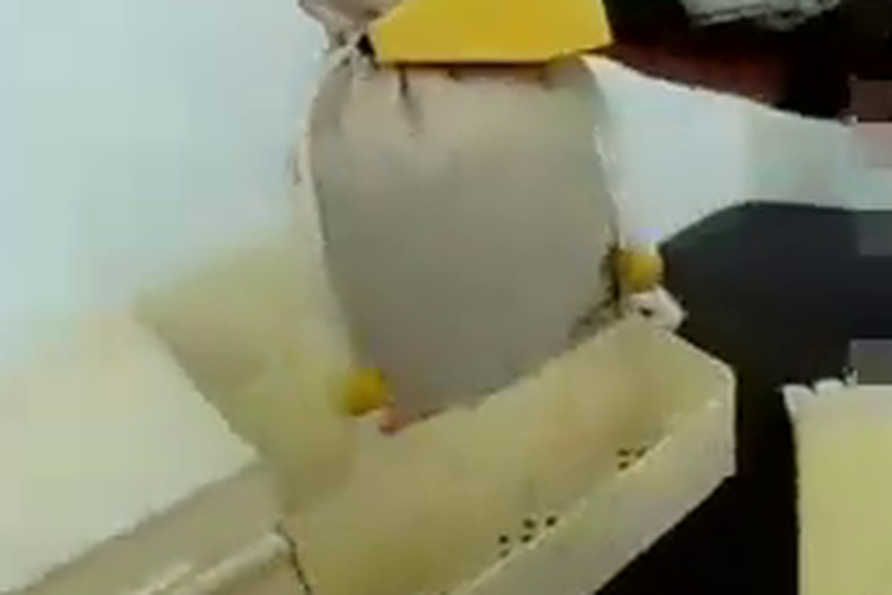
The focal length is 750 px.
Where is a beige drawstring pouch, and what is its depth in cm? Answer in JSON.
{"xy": [456, 187], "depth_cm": 14.9}
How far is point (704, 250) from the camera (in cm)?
63.1
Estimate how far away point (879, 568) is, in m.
0.267
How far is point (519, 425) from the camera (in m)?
0.349
